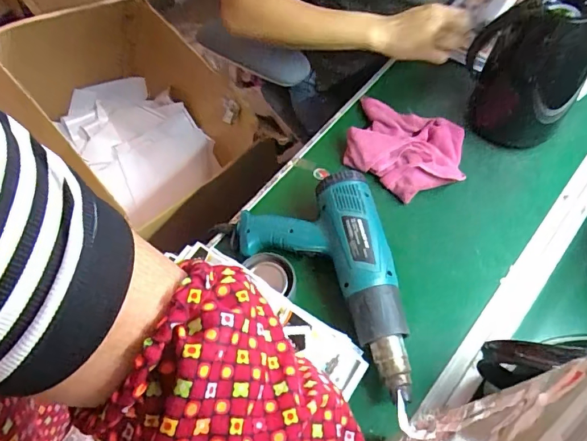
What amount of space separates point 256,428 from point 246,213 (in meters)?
0.420

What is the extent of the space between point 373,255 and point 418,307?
132 millimetres

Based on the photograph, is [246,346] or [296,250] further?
[296,250]

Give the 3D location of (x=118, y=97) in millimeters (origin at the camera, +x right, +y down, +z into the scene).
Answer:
(-554, -387, 1411)

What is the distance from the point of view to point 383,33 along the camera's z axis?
0.662m

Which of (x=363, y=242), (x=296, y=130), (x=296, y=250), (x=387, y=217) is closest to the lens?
(x=363, y=242)

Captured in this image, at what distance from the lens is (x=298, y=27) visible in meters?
0.684

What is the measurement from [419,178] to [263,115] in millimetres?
595

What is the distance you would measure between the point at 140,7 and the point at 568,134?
1.134 meters

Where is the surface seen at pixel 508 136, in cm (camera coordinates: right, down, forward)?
(32.1, -12.5, 66.6)

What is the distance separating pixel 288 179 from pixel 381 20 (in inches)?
10.91

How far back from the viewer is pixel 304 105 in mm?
1009

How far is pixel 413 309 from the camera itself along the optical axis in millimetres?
589

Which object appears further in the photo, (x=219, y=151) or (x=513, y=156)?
(x=219, y=151)

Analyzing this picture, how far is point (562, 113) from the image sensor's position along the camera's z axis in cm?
64.3

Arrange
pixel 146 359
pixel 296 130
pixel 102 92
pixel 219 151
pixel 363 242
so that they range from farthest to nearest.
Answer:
pixel 102 92
pixel 219 151
pixel 296 130
pixel 363 242
pixel 146 359

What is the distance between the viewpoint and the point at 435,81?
0.728 m

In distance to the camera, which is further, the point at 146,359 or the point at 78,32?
the point at 78,32

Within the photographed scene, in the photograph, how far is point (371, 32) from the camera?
653mm

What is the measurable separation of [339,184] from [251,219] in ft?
0.437

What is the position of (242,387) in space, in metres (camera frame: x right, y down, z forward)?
(-0.024, 0.077, 0.206)

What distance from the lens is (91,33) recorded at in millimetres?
1371

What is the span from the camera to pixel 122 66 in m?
1.416
